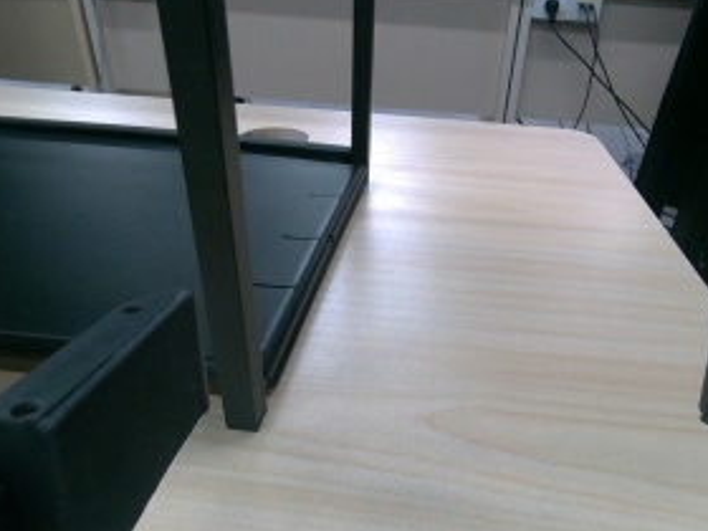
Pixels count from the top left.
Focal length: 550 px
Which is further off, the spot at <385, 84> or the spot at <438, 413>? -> spot at <385, 84>
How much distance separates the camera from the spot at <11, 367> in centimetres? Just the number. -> 10
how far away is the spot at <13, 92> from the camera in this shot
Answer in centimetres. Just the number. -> 28
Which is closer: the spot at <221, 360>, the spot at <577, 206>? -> spot at <221, 360>
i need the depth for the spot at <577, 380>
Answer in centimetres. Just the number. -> 10
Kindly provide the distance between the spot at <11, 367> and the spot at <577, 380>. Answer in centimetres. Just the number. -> 10
